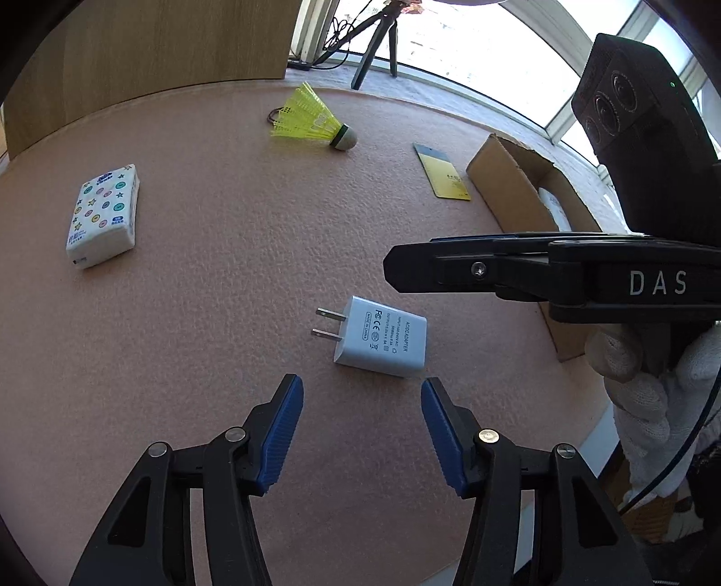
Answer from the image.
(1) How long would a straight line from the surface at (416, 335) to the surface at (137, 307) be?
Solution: approximately 6.7 in
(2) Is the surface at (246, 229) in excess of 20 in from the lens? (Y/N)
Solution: N
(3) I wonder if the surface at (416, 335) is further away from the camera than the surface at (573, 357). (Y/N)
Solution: N
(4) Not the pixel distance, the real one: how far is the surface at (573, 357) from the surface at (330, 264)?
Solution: approximately 9.3 in
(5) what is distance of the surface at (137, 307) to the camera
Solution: approximately 5.1 in
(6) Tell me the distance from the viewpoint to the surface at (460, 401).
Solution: approximately 6.7 in
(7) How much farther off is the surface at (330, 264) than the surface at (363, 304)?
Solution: approximately 1.3 in
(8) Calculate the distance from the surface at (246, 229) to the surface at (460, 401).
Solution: approximately 7.4 in
